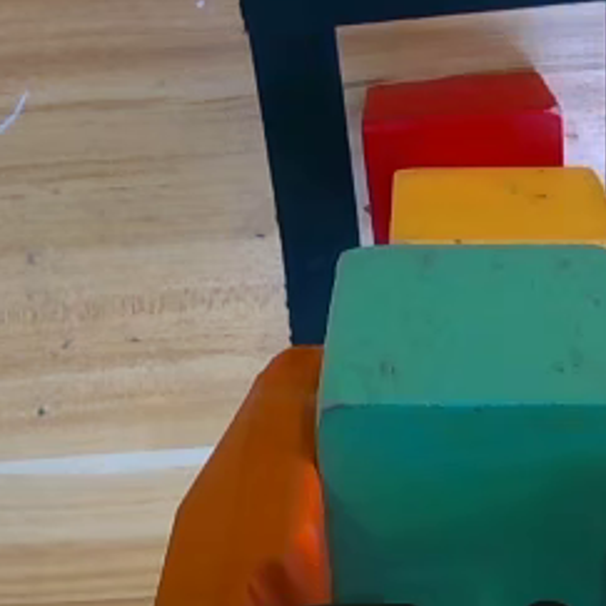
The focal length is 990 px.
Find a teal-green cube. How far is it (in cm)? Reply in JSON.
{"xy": [505, 425], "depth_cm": 10.5}
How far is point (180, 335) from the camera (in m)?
0.257
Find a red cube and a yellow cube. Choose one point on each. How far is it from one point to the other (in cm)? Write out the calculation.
Red cube: at (482, 120), depth ≈ 19.4 cm
Yellow cube: at (442, 203), depth ≈ 18.1 cm
Gap in the image plane ≈ 1.9 cm
Depth gap = 19.4 - 18.1 = 1.3 cm
Total distance = √(gap in the image plane² + depth gap²) = √(1.9² + 1.3²) = 2.3 cm
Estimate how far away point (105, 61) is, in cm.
22.7
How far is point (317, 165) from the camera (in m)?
0.239
